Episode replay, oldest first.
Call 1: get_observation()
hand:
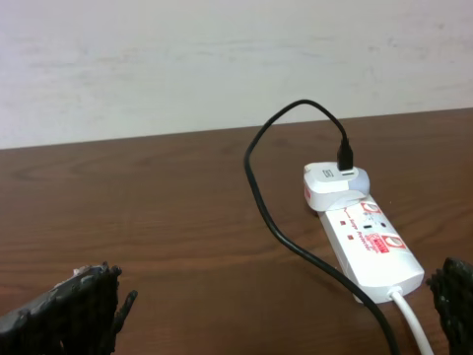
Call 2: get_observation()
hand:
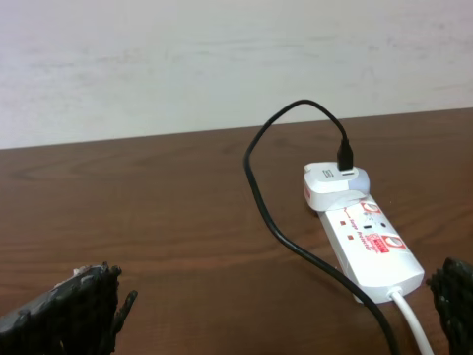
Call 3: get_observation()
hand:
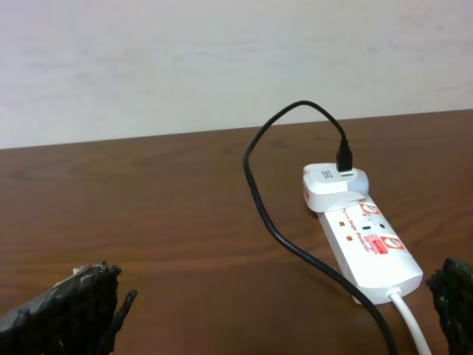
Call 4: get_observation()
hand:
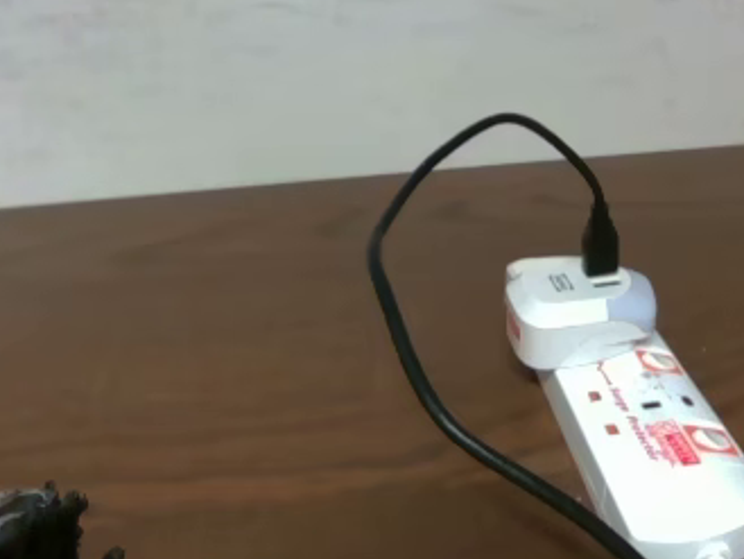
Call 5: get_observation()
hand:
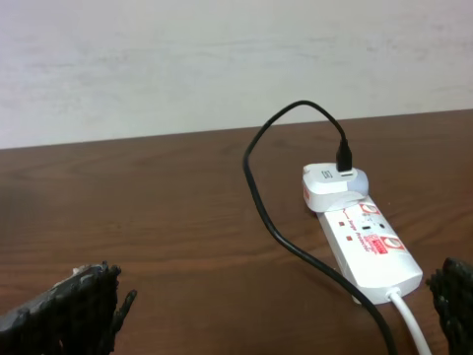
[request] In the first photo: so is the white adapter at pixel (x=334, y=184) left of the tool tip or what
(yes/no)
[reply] No
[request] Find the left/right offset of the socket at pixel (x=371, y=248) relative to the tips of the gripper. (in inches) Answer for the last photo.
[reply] Right 3.7 inches
